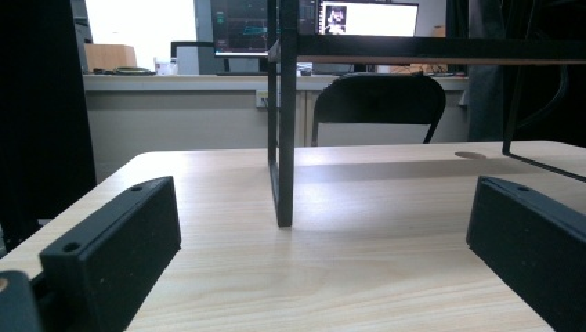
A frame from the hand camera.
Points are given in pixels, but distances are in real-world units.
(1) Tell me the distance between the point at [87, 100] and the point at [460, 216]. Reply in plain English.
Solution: 5.1 feet or so.
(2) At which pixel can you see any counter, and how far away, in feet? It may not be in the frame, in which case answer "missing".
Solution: [358, 242], 0.8 feet
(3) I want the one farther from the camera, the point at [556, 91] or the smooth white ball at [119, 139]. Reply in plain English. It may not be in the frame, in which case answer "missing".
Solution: missing
